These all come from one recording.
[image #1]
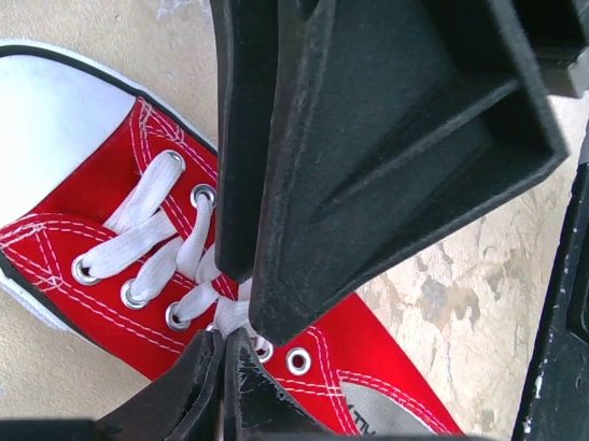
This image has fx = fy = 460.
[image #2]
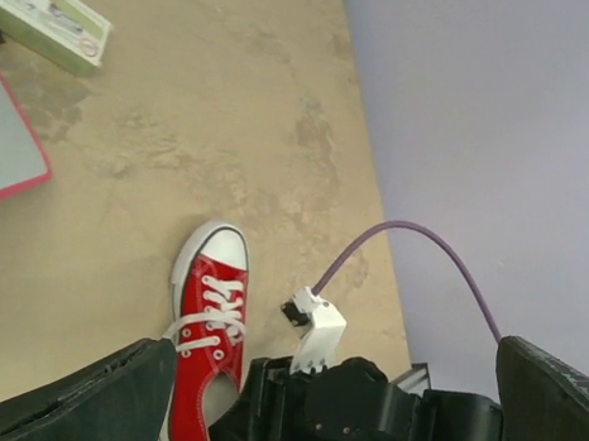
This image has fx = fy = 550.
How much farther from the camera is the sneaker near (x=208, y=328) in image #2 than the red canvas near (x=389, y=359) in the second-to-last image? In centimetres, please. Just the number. 37.9
